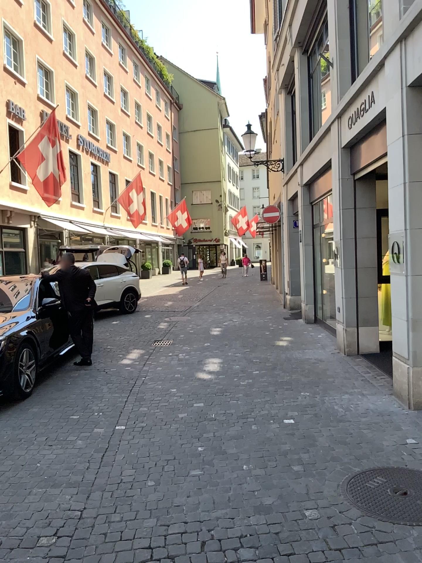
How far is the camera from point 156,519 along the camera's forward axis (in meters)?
2.91

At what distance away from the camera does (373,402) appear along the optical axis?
4.78 m

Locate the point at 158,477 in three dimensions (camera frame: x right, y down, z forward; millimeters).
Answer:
(-394, 1450, 3455)

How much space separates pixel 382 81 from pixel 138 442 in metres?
4.39

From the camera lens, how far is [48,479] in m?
3.49

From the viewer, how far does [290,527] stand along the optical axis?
2729 mm

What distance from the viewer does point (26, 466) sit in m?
3.73

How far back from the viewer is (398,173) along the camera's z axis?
182 inches

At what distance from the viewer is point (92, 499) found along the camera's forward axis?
3.19 m

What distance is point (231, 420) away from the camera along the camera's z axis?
4.54m

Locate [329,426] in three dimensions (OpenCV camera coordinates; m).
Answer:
(1.06, 1.32, 4.22)

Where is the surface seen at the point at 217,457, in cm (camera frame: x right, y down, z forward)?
(5, 141, 372)

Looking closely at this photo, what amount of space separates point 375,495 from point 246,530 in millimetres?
905

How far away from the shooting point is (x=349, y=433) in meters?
4.04
